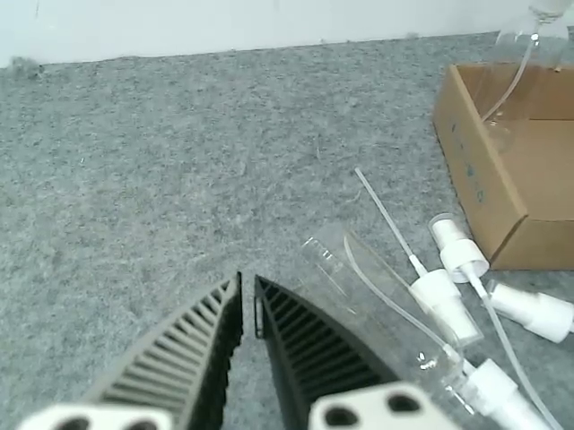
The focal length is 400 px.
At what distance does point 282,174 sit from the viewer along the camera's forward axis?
27.6 centimetres

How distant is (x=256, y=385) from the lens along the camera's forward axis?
0.640 ft

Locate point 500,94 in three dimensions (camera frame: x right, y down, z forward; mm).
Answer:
(158, -93, 301)

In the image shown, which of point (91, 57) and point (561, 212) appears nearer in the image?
point (561, 212)

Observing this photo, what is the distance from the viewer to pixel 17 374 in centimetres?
20.1

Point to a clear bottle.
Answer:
(359, 282)

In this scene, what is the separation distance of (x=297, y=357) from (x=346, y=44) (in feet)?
1.312

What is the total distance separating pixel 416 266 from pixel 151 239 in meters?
0.158

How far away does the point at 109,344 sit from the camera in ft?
0.684

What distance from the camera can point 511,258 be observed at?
23.2cm

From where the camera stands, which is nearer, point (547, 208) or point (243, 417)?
point (243, 417)

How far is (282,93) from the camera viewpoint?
1.197ft

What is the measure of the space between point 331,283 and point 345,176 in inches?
3.24

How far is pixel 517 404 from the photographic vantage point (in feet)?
0.615

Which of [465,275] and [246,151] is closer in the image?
[465,275]

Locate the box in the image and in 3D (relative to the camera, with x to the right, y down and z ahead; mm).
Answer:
(489, 188), at (119, -18, 238)

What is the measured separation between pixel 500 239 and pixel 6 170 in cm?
33.6

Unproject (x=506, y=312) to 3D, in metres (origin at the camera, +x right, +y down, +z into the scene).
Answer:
(0.118, 0.050, 0.218)

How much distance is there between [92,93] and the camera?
369 mm
